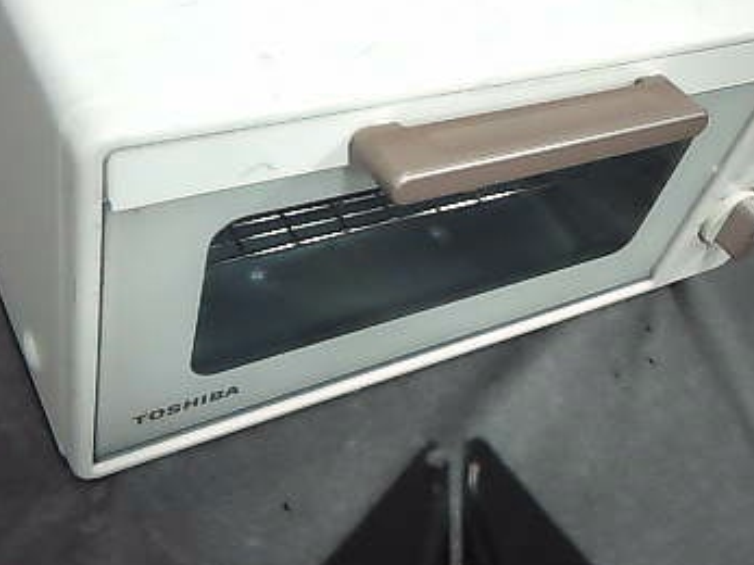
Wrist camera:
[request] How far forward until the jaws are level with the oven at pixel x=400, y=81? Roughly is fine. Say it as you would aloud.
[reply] One hundred ninety-four millimetres.
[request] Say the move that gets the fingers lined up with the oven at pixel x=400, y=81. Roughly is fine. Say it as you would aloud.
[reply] Left by eighteen millimetres, then up by nine millimetres.
